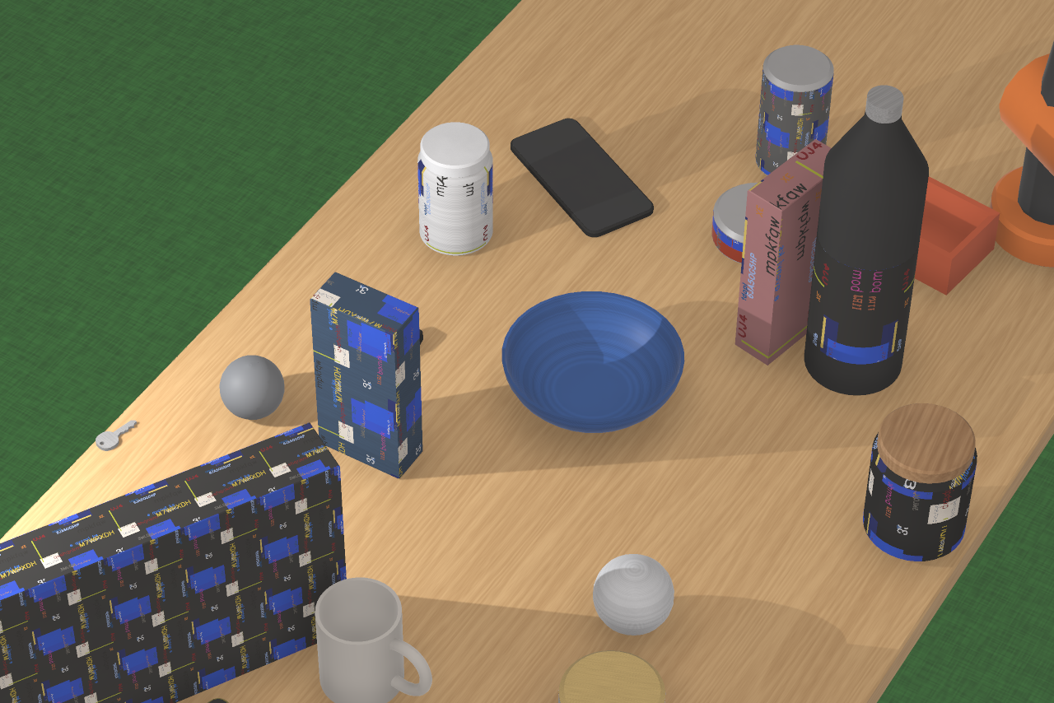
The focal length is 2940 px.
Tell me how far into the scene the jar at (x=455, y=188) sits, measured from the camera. 2.67 metres.
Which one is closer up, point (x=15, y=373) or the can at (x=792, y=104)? The can at (x=792, y=104).
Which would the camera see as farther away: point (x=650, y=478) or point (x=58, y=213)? Point (x=58, y=213).
